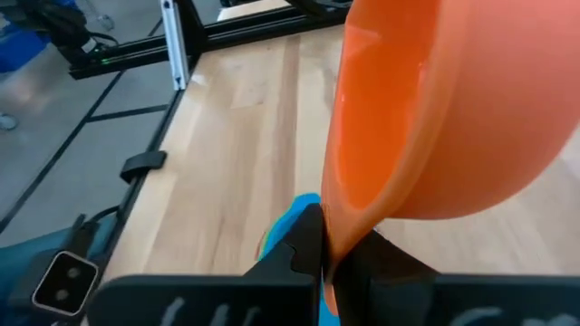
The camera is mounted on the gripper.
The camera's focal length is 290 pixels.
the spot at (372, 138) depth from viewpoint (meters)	0.12
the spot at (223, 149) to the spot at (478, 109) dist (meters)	0.32
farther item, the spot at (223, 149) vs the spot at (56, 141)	spot at (56, 141)
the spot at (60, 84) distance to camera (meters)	2.64
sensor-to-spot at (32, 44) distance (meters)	2.50
